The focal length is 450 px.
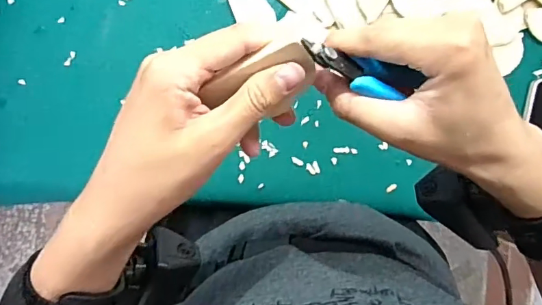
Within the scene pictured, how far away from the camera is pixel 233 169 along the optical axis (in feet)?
1.697

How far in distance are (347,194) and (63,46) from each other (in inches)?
13.94

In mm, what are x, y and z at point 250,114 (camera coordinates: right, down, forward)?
(-9, -19, 218)

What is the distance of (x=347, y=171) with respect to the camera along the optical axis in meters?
0.520

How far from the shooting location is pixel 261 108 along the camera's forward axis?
0.719 ft

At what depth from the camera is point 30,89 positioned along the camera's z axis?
49.8 cm

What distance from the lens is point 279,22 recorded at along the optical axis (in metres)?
0.505

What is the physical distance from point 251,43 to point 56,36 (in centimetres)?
36.8

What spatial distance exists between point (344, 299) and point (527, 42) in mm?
444

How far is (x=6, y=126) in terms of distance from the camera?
49.8 centimetres

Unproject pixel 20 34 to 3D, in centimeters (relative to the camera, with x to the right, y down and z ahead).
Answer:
(-26.5, -12.8, 49.1)

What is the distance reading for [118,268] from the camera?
0.242 metres

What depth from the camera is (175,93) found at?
0.688 ft

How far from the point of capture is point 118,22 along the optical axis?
502 mm

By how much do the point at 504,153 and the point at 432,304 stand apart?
91 mm

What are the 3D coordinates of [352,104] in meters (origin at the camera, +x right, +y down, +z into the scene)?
(0.042, -0.024, 0.225)

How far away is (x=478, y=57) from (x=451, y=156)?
0.053m

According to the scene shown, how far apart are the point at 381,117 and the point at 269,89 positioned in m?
0.057
